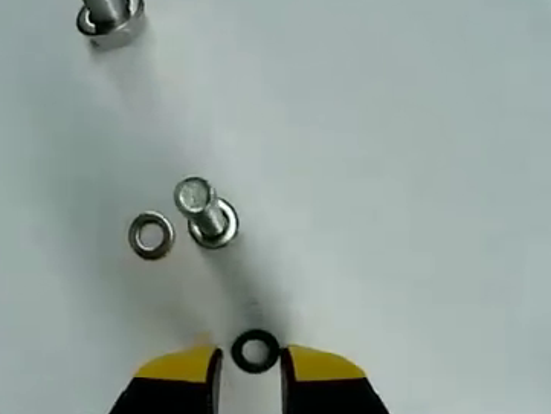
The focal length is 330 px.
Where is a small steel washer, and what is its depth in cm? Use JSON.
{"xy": [148, 217], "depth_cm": 12.8}
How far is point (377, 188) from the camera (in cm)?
13.2
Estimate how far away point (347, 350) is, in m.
0.120
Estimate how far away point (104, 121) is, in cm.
13.6
